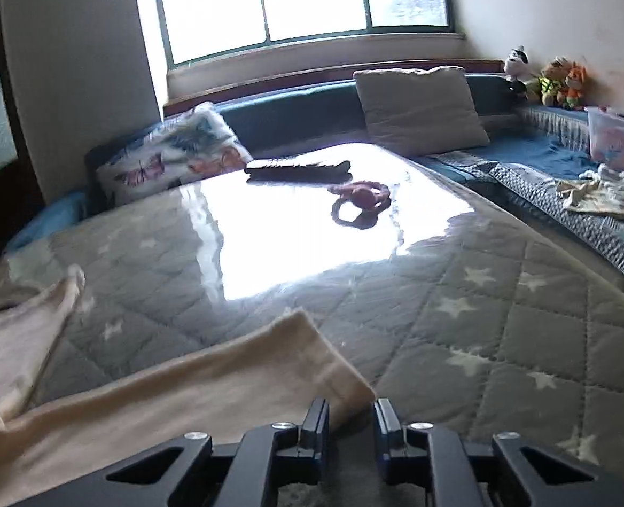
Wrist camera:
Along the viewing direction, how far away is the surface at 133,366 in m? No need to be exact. About 0.2 metres
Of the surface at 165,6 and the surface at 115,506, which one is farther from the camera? The surface at 165,6
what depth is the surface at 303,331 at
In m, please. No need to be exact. About 0.2 metres
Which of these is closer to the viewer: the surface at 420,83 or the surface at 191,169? The surface at 191,169
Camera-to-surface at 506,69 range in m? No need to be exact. About 2.0 metres
